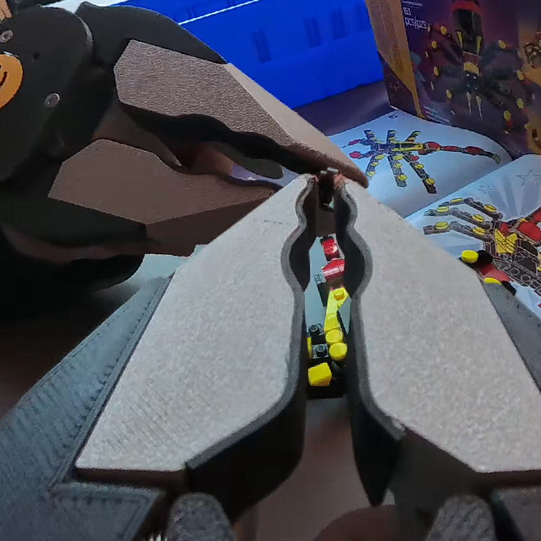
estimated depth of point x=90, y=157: 0.182 m
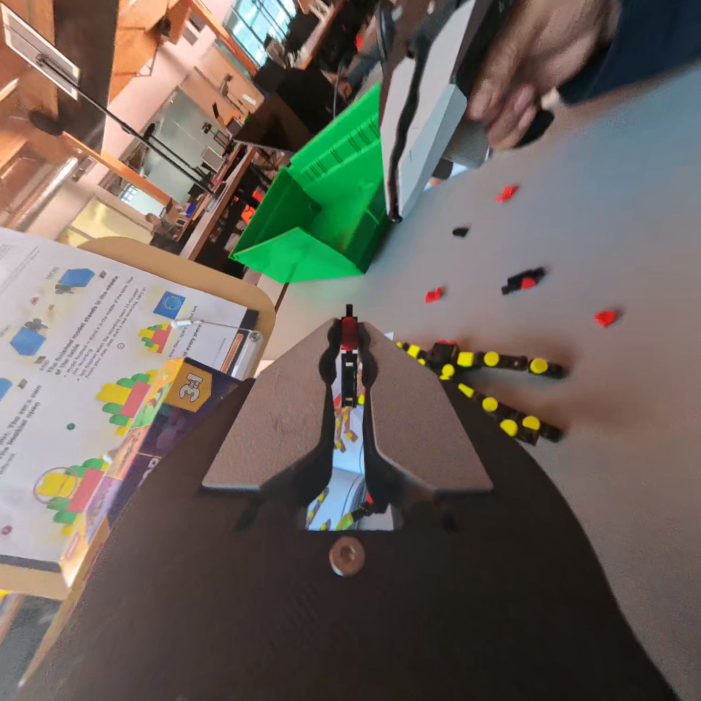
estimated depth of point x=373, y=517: 0.214 m
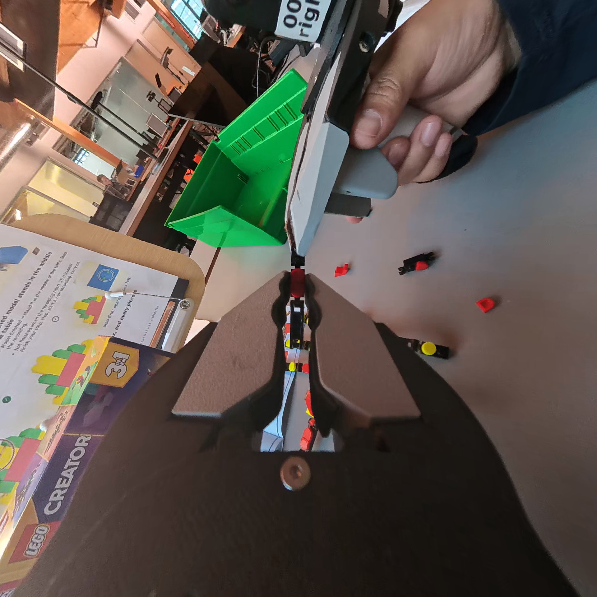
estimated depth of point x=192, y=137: 1.873 m
